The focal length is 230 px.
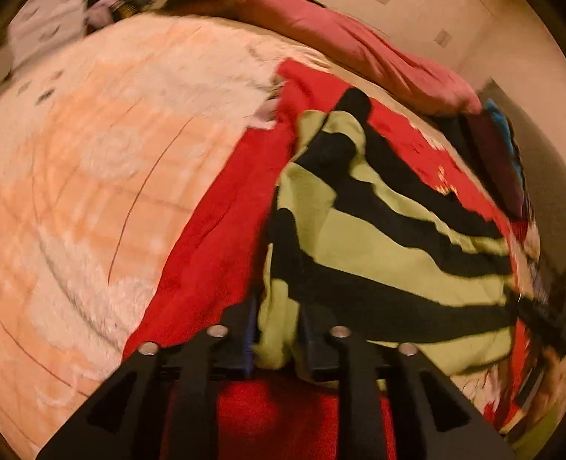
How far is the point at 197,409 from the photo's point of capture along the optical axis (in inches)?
1.63

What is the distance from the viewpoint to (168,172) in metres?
0.161

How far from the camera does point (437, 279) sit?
0.176 m

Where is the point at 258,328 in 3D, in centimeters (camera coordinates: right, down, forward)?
(-1.0, 4.2, 8.9)

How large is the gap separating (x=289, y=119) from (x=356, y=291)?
18.1 cm

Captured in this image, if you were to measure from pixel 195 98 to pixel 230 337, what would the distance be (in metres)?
0.251

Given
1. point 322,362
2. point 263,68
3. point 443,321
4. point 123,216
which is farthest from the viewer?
point 263,68

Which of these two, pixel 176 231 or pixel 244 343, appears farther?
pixel 176 231

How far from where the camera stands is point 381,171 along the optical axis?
0.204 meters

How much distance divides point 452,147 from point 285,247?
855 mm

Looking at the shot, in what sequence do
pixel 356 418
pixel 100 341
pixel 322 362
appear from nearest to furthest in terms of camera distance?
pixel 356 418
pixel 322 362
pixel 100 341

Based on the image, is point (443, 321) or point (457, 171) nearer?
point (443, 321)

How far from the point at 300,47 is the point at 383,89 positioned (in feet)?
0.952

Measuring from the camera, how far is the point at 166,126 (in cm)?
18.3

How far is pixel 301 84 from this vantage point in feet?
0.865

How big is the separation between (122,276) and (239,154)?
0.133m

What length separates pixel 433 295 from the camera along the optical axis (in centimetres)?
16.3

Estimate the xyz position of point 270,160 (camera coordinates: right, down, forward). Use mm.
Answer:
(-11, -60, 189)

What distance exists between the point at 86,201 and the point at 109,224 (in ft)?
0.108

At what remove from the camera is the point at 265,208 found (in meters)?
0.163

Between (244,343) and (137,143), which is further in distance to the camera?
(137,143)

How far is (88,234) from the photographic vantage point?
0.115 m

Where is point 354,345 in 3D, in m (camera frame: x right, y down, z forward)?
(0.025, 0.040, 0.068)
